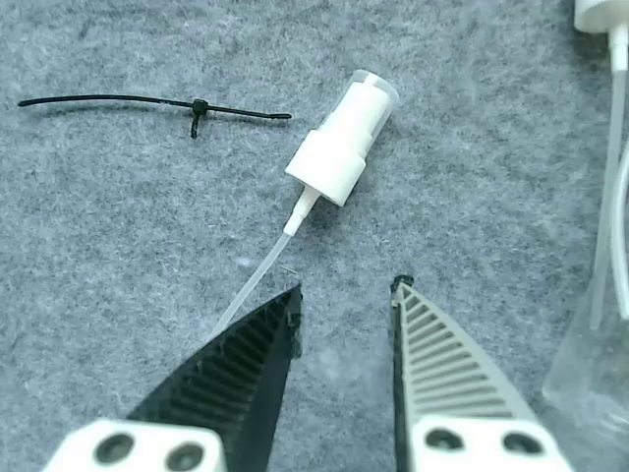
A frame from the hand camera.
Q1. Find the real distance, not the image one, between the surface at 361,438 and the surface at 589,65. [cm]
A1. ~15.0 centimetres

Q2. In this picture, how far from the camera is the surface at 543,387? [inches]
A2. Its depth is about 5.9 inches.

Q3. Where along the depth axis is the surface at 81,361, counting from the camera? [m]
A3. The surface at 81,361 sits about 0.182 metres away.

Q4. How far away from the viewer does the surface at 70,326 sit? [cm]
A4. About 18.3 centimetres from the camera.

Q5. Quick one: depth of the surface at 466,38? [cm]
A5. The camera is 15.3 centimetres from the surface at 466,38.

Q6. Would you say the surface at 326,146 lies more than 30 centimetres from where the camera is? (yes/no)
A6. No

